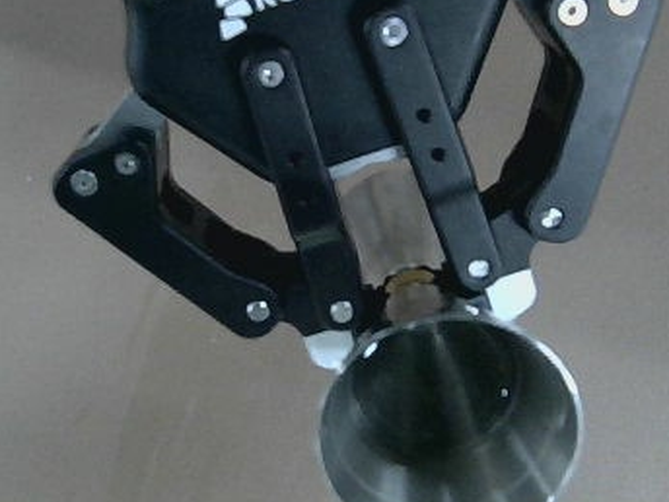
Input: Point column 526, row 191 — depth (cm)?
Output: 19.5 cm
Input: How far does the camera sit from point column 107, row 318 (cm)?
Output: 36.0 cm
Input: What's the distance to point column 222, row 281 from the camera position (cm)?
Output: 19.4 cm
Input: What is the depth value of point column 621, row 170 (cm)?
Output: 36.3 cm
